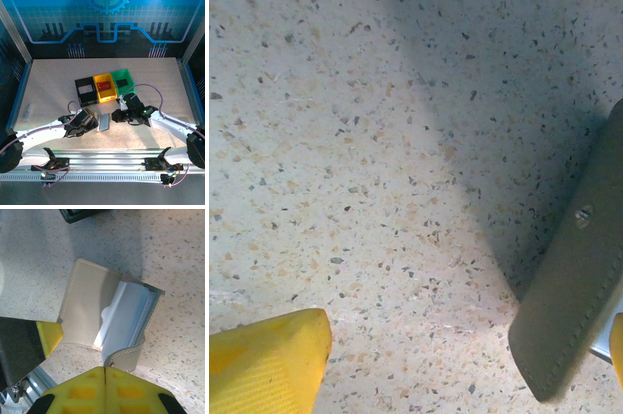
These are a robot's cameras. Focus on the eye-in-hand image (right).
Q1. Is the gripper more to the left than the card holder at (602, 233) is?
A1. Yes

Q2. wrist cam says up or down from the tool axis for the card holder at (602, 233)?
A2. Up

Q3. please estimate depth for the card holder at (602, 233)
A3. 4.5 inches

